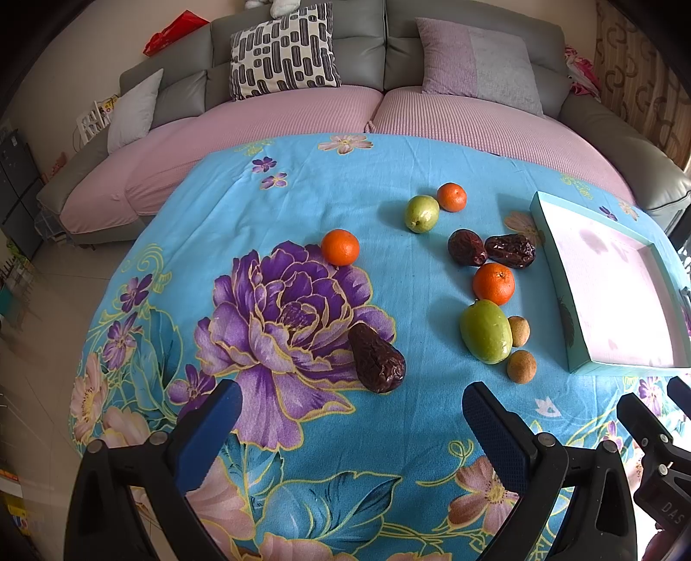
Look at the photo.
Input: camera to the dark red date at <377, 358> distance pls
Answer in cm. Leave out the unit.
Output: 17.0
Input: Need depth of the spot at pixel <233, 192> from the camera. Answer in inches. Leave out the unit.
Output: 12.7
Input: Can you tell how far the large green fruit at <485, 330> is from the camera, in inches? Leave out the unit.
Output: 6.9
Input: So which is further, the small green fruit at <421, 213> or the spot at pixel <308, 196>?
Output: spot at pixel <308, 196>
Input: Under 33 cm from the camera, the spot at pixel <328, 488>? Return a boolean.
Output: True
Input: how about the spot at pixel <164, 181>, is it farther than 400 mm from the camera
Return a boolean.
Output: True
